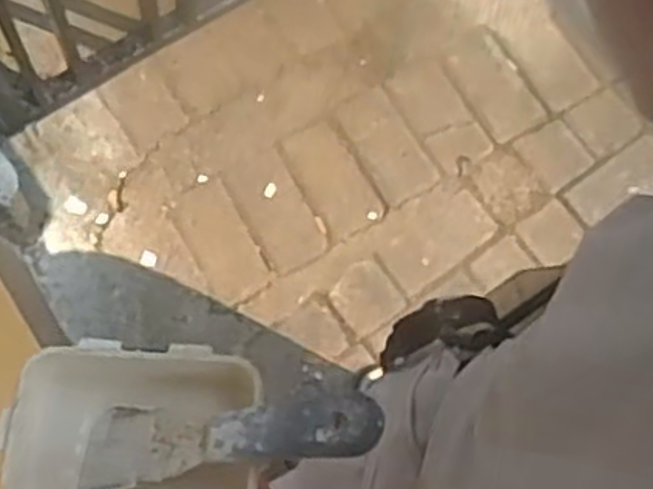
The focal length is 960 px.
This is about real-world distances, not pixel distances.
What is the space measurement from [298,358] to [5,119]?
577 mm

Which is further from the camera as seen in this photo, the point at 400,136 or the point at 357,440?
the point at 400,136

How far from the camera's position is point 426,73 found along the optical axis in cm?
160.3

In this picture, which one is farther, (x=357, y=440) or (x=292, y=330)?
(x=292, y=330)

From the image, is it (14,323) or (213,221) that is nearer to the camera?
(14,323)

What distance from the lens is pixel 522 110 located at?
170.3 cm

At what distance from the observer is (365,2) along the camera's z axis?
167.2 centimetres

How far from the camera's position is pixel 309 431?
1.606 ft

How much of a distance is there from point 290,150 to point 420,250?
27.1cm

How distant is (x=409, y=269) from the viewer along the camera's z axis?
1541 millimetres

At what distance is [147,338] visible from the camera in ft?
4.927

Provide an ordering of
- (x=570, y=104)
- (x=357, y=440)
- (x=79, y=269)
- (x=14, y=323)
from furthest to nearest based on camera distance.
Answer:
1. (x=570, y=104)
2. (x=79, y=269)
3. (x=14, y=323)
4. (x=357, y=440)

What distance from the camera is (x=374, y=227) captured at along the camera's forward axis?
1550 mm

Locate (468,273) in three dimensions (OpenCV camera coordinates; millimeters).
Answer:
(226, 47, 1538)

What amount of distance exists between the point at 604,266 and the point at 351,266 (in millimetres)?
1175

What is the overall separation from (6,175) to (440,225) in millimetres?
682

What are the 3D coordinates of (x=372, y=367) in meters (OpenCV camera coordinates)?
(0.072, 0.193, 1.505)

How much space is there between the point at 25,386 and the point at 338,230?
3.406 feet

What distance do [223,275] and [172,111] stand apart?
0.295 m

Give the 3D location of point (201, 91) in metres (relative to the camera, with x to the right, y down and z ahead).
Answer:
(-0.208, -0.254, 1.577)

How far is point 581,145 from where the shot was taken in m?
1.598

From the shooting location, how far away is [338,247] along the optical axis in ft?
5.056

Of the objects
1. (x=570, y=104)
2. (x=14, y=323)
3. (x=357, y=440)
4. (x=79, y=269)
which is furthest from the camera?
(x=570, y=104)
